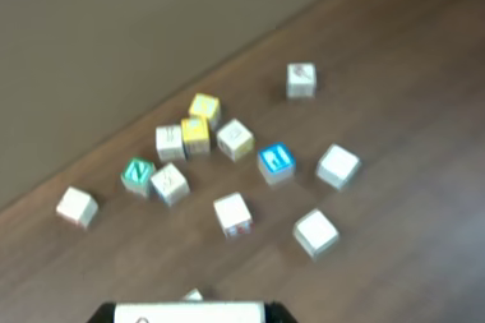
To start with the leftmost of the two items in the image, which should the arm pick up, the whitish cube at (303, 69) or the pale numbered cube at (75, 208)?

The pale numbered cube

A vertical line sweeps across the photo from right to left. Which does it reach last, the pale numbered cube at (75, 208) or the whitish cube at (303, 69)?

The pale numbered cube

